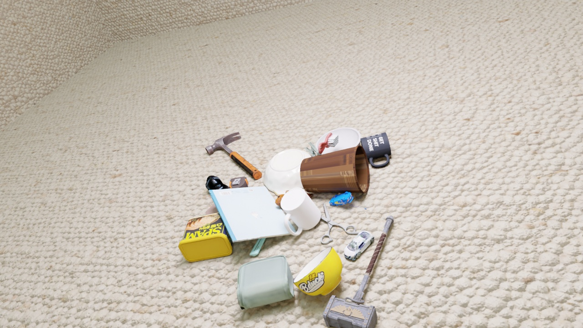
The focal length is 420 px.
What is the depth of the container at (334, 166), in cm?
118.2
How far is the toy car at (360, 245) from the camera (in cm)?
100.9
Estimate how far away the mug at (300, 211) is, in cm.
109.6
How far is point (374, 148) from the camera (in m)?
1.216
